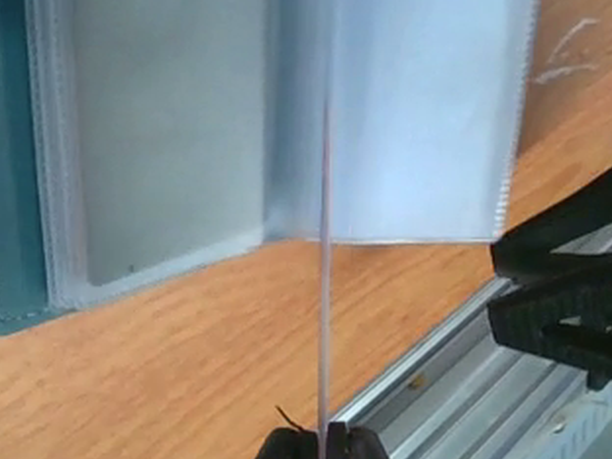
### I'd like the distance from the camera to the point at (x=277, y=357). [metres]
0.233 metres.

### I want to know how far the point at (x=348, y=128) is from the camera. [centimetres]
Depth: 18.9 centimetres.

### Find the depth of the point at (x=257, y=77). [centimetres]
17.4 centimetres.

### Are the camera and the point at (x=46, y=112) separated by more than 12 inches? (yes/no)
No.

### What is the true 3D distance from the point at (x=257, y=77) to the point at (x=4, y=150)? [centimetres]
Approximately 5.8 centimetres.

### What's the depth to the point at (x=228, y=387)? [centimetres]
Close to 22.2 centimetres.

